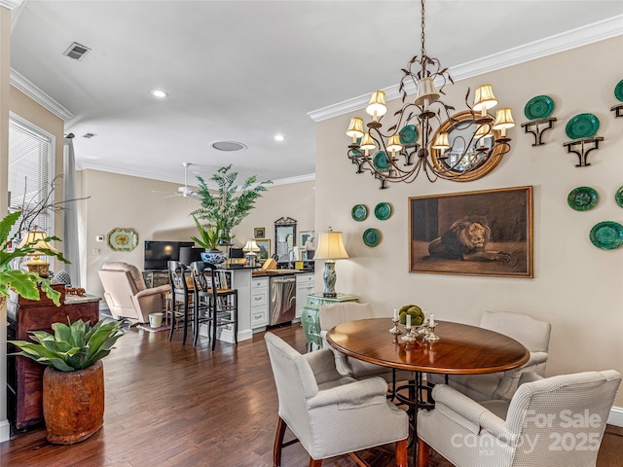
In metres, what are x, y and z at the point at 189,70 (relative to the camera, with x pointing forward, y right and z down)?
(3.21, -1.16, -1.54)

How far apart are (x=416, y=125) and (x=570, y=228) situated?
167 centimetres

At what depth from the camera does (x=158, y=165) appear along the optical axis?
23.0 ft

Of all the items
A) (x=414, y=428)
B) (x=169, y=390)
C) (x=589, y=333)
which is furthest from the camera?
(x=169, y=390)

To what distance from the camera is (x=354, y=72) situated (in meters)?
3.29

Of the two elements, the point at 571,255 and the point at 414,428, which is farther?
the point at 571,255

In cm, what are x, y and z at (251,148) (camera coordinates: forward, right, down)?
(573, -101, -144)

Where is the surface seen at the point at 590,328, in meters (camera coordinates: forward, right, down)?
(2.64, 2.17, 0.74)

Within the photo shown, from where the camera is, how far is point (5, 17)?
229 cm

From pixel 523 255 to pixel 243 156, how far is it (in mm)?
4793

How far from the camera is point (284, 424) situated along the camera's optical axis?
2.08 meters

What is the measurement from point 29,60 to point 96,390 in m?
2.95

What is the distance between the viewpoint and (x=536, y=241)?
2.85 metres

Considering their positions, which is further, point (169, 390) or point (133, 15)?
point (169, 390)

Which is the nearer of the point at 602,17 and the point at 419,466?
the point at 419,466

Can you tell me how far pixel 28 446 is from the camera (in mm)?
2291

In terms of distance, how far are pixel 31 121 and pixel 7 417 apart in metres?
2.97

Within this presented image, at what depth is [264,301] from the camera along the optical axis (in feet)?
17.6

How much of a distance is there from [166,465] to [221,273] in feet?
10.0

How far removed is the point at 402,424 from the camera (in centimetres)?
182

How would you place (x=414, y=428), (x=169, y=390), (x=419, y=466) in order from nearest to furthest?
(x=419, y=466) < (x=414, y=428) < (x=169, y=390)

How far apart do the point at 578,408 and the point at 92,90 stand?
4.69 metres

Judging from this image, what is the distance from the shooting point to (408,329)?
7.02ft
